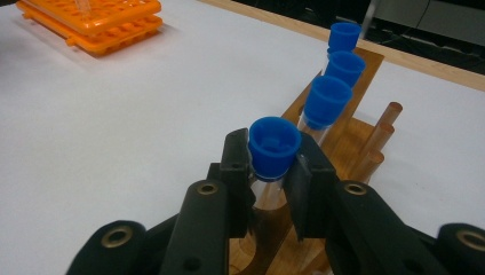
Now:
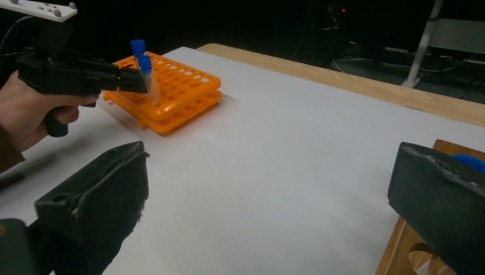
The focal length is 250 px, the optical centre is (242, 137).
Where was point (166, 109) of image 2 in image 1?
[96, 24]
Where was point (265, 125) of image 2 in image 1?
[205, 53]
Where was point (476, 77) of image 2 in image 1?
[408, 51]
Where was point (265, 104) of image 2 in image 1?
[208, 35]
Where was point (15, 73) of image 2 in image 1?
out of view
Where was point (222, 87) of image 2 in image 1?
[163, 15]
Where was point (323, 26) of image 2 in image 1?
out of view
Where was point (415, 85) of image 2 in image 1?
hidden
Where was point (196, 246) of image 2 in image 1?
[124, 148]
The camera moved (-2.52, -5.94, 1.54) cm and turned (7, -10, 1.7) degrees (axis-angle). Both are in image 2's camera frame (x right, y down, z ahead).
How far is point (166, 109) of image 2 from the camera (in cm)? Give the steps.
Match in image 1: (96, 24)
Lens distortion: small
Corrected for the turn = (96, 24) rotated by (-7, 10, -1.7) degrees = (152, 69)
Shift in y = 69 − 109 = -40 px
Pixels from centre = 69 − 137 = -68 px
Depth = (focal length × move down − pixels from centre × move ahead) / shift = (250 × (-5.94) − (-68) × 1.54) / (-40) = (-1485 − (-104.72)) / (-40) = -1380.28 / (-40) = 34.5 cm
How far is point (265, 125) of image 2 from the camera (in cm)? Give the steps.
Match in image 1: (205, 53)
Lens distortion: small
Corrected for the turn = (205, 53) rotated by (-7, 10, -1.7) degrees = (248, 87)
Shift in y = 87 − 125 = -38 px
Pixels from centre = 87 − 137 = -50 px
Depth = (focal length × move down − pixels from centre × move ahead) / shift = (250 × (-5.94) − (-50) × 1.54) / (-38) = (-1485 − (-77)) / (-38) = -1408 / (-38) = 37.1 cm
